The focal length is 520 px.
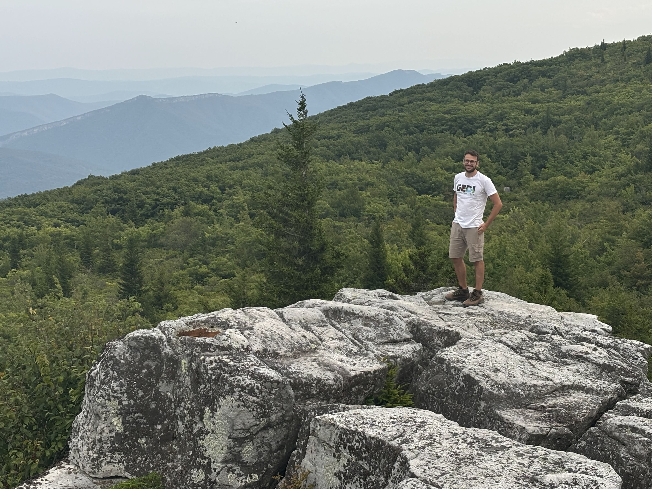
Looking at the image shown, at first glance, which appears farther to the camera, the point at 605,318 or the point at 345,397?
the point at 605,318

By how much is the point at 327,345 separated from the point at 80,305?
20.5 ft

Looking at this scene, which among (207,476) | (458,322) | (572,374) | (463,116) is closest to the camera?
(207,476)

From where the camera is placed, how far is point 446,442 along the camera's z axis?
4961 millimetres

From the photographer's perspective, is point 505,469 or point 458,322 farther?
point 458,322

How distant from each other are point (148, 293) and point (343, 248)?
11199mm

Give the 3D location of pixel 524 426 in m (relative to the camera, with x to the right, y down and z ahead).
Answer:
(2.15, 1.97, 5.66)

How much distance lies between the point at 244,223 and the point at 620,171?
99.6ft

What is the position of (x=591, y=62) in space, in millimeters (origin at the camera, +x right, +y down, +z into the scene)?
(37582, -25731, 74125)

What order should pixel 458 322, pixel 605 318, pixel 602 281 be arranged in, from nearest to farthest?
1. pixel 458 322
2. pixel 605 318
3. pixel 602 281

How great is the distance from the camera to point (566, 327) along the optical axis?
877 centimetres

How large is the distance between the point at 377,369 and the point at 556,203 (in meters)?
39.1

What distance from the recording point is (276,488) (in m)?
5.50

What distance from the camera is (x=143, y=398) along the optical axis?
627cm

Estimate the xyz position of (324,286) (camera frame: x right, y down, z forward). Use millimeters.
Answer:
(-63, 1573, 19531)

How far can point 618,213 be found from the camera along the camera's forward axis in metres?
32.8

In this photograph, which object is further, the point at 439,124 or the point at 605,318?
the point at 439,124

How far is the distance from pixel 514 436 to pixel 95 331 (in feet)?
21.5

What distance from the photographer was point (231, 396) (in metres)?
5.56

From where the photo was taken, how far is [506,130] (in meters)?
59.4

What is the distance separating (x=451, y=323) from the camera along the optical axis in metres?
8.57

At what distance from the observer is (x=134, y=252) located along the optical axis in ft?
99.3

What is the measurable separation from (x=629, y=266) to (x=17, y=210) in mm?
52752
